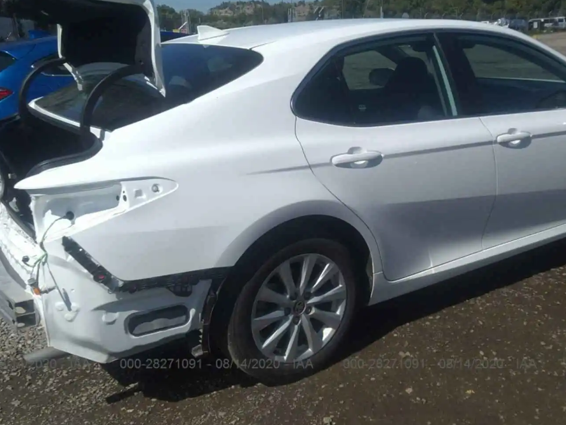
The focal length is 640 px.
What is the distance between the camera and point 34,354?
3.02 meters

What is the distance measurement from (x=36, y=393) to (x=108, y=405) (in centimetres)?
40

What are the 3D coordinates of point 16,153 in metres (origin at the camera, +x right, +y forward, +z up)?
(-1.46, 3.62, 0.33)

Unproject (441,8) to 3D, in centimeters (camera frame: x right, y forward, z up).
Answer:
(788, 3104, 1016)

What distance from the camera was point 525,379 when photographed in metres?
3.05

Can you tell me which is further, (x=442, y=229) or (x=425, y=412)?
(x=442, y=229)

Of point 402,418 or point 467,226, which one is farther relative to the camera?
point 467,226

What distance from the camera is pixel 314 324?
10.6ft

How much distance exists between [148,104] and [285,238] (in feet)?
2.80

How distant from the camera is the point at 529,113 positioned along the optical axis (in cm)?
375

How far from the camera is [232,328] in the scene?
115 inches

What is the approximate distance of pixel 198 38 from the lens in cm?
381

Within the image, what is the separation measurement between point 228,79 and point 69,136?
1245mm

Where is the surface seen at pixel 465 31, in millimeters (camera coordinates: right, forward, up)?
(1079, 3670, 1068)

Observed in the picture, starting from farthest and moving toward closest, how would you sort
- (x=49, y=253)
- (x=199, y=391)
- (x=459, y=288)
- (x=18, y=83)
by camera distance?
(x=18, y=83) > (x=459, y=288) > (x=199, y=391) > (x=49, y=253)

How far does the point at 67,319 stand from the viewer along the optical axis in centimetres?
272

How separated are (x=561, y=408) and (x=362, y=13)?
15383mm

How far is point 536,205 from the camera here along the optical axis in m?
3.80

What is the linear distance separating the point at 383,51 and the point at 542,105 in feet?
3.82

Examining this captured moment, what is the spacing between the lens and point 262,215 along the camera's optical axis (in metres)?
2.82

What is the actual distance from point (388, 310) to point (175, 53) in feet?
6.40

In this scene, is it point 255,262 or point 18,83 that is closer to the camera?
point 255,262

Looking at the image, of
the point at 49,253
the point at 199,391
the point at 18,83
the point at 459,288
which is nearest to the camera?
the point at 49,253
